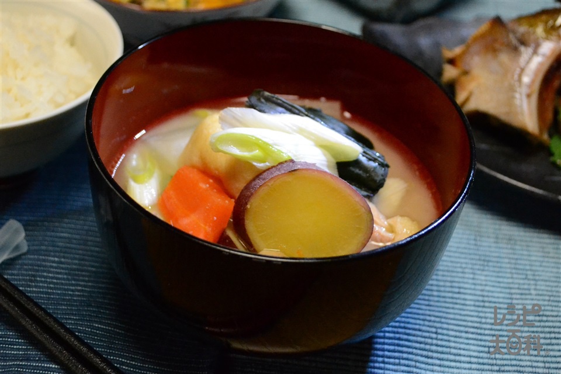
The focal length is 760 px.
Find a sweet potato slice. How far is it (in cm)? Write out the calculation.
Location: (302, 213)
Endpoints: (235, 204), (373, 222)
Apparent size = sqrt((373 - 235)^2 + (222 - 204)^2) = 139 px
Actual size ≈ 3.9 cm
Distance = focal length * actual size / apparent size = 760 * 3.9 / 139 = 21.3 cm
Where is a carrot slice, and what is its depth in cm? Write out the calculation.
Location: (196, 204)
Endpoints: (170, 180), (224, 229)
Apparent size = sqrt((224 - 170)^2 + (229 - 180)^2) = 73 px
Actual size ≈ 2.2 cm
Distance = focal length * actual size / apparent size = 760 * 2.2 / 73 = 22.9 cm
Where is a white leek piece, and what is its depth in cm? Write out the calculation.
Location: (293, 127)
Endpoints: (221, 111), (361, 149)
Apparent size = sqrt((361 - 221)^2 + (149 - 111)^2) = 145 px
Actual size ≈ 4.8 cm
Distance = focal length * actual size / apparent size = 760 * 4.8 / 145 = 25.2 cm
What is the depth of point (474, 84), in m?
0.35
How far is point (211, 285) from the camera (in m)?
0.20
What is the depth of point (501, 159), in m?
0.32
